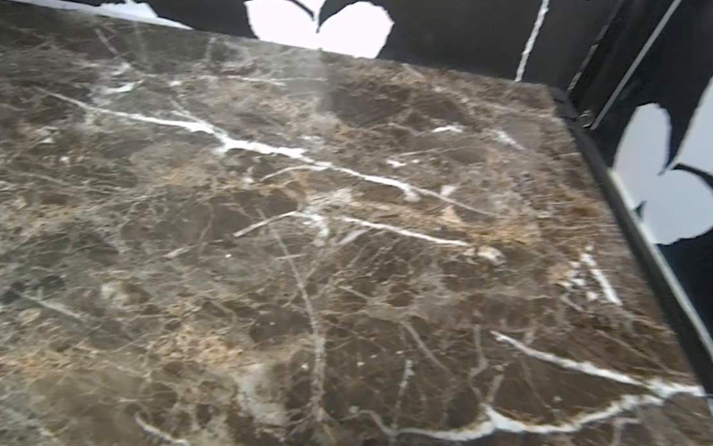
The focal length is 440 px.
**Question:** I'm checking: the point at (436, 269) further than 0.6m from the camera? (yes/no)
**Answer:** No

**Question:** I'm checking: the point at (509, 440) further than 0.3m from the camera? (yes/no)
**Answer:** No

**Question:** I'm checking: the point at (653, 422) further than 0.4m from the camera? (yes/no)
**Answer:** No

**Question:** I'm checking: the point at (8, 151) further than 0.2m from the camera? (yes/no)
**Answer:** Yes

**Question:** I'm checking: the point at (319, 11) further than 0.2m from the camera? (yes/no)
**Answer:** Yes

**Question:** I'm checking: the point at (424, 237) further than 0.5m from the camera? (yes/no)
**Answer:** No

